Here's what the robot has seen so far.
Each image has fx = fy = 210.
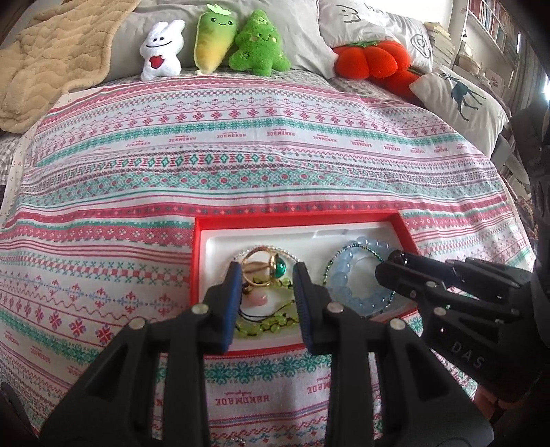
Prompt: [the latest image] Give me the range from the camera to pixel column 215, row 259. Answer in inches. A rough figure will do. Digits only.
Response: 6

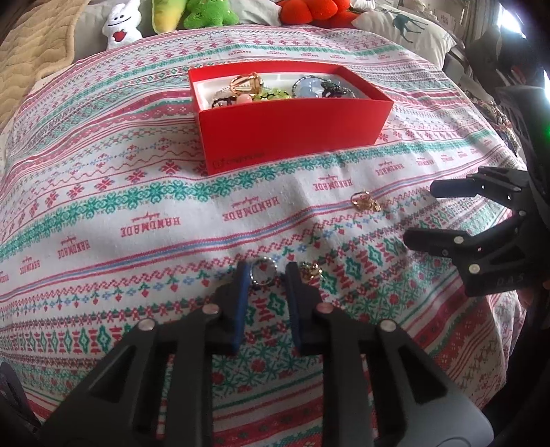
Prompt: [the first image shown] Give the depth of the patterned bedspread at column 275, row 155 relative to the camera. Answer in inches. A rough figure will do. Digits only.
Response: 10

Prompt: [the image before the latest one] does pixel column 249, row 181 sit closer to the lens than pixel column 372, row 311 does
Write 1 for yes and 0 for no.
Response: 0

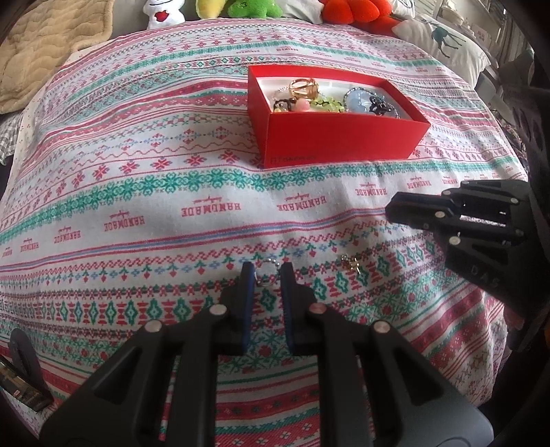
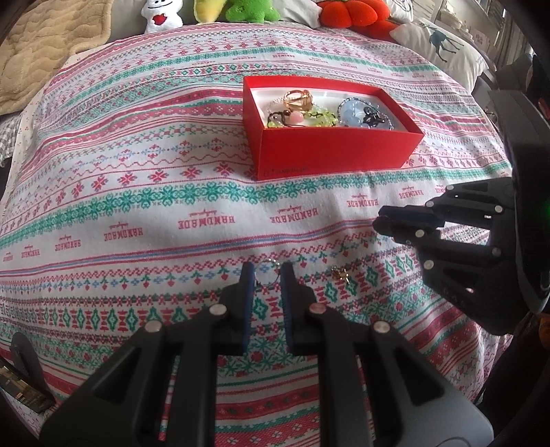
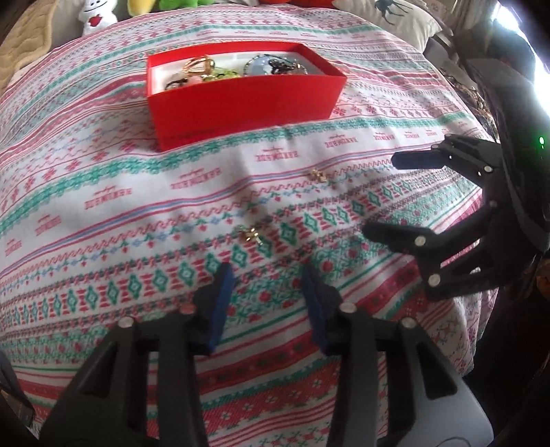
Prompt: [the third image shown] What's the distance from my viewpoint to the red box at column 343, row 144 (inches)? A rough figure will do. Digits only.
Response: 6

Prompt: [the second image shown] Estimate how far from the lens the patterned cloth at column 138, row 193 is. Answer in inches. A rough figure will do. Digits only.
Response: 5

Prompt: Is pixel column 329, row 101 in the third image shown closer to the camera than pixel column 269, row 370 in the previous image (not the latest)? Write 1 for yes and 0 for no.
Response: 0

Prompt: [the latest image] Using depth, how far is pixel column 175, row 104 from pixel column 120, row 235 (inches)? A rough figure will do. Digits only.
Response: 4

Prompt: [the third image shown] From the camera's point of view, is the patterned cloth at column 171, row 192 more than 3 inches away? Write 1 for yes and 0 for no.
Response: 1

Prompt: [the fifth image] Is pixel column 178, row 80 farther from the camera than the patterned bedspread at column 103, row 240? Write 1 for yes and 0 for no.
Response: 1

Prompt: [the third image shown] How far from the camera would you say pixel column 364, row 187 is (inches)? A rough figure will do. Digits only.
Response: 7

